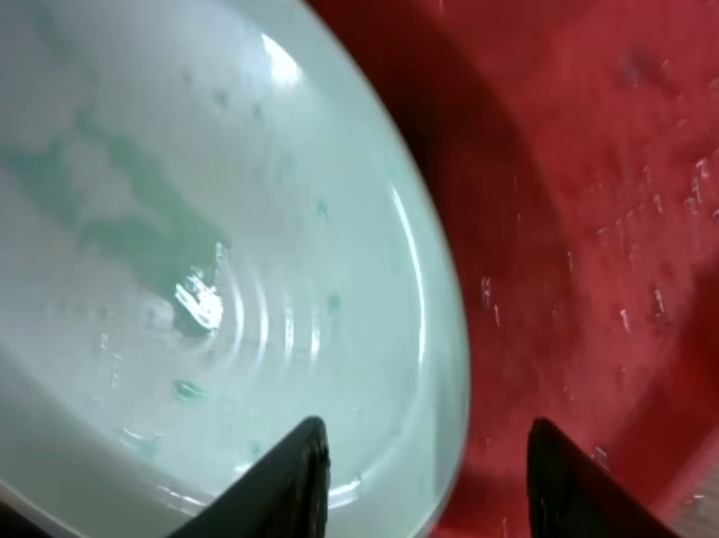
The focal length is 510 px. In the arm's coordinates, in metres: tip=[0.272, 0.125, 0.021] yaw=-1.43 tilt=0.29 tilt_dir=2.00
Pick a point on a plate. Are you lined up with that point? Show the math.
Plate: pixel (194, 278)
Going straight down, the gripper lands at: (465, 334)
Gap right in the picture ≈ -0.068 m
Gap up in the picture ≈ 0.010 m
Picture right, in the arm's axes = (cos(yaw), sin(yaw)) = (cos(-1.43), sin(-1.43)) = (0.140, -0.990)
Picture up, in the arm's axes = (-sin(yaw), cos(yaw)) = (0.990, 0.140)
Move = gap right × picture right + gap up × picture up = -0.068 × (0.140, -0.990) + 0.010 × (0.990, 0.140) = (0.000, 0.069) m
Target = tip + move = (0.272, 0.125) + (0.000, 0.069) = (0.272, 0.194) m
Length of the move = √(0.000² + 0.069²) = 0.069 m
Lined up (within 0.02 m)? 0.069 ≥ 0.02, so no
